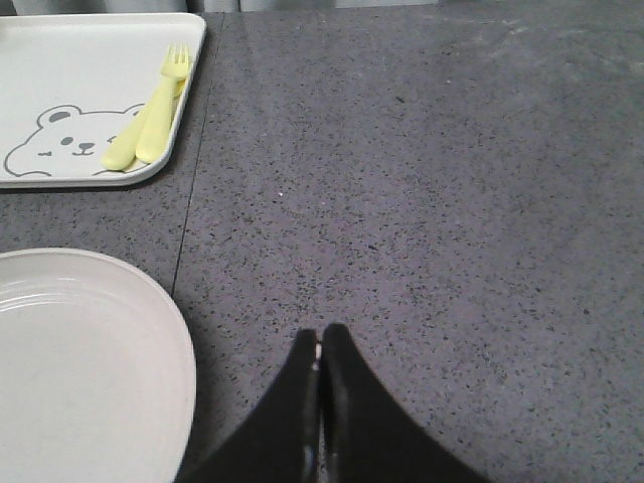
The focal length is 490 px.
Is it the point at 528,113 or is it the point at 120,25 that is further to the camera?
the point at 120,25

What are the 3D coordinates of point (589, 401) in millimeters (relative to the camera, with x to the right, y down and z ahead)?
(133, 85, 247)

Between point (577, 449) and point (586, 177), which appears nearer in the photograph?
point (577, 449)

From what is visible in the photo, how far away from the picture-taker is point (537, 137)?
1.304 feet

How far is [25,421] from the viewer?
0.804 ft

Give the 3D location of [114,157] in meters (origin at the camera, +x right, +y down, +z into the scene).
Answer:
(-0.153, -0.054, 0.372)

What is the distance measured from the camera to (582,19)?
54.4 centimetres

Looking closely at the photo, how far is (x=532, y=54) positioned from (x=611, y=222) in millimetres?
231

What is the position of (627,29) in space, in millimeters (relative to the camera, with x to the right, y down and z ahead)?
(326, -211, 527)

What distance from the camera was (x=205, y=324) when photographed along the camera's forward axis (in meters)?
0.283

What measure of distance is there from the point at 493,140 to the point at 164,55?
0.322m

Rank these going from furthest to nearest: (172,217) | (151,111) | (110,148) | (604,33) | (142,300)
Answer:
(604,33) → (151,111) → (110,148) → (172,217) → (142,300)

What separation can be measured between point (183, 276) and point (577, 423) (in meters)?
0.227

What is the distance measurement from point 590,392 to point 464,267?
9.4 cm

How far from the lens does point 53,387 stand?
0.257 meters

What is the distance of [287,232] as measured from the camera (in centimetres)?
33.0

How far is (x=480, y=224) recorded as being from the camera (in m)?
0.332

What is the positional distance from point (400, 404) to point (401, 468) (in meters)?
0.196

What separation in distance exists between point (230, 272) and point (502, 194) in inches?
7.74

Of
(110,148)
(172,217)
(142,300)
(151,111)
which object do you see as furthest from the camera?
(151,111)

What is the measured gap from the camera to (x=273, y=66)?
48.3 centimetres

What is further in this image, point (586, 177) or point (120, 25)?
point (120, 25)

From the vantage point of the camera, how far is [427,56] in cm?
49.2
